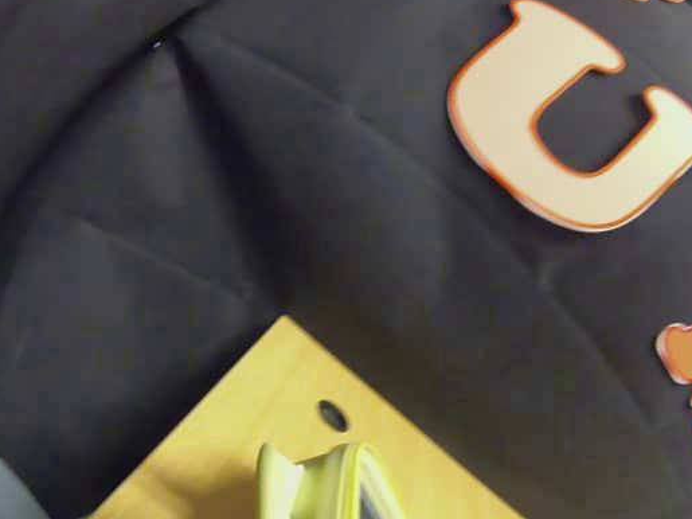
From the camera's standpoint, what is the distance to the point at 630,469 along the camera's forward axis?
61.8 cm

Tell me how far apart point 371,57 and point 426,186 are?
0.209 metres

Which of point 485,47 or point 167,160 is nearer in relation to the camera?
point 485,47

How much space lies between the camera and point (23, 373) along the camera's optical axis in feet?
1.807

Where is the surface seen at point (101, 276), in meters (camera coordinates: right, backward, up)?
(-0.394, -0.621, -0.016)

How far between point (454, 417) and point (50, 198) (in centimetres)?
75.8

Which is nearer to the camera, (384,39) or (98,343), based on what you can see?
(384,39)

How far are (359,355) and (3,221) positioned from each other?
1.920ft

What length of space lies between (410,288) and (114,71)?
0.549 metres

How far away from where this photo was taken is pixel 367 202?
576mm

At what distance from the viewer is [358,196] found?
57.6 cm

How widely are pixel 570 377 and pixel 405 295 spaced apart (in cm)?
30.9

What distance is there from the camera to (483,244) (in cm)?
56.2

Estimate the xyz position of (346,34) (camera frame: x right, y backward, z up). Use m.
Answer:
(0.015, -0.508, 0.348)

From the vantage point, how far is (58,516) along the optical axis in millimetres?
572

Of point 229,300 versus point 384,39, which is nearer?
point 384,39

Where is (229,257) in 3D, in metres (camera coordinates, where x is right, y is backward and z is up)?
(-0.177, -0.641, 0.007)

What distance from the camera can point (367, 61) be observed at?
515 mm

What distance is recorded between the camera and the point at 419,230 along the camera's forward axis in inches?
22.64

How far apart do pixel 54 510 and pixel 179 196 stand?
0.752 meters

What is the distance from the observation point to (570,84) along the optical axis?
1.542ft
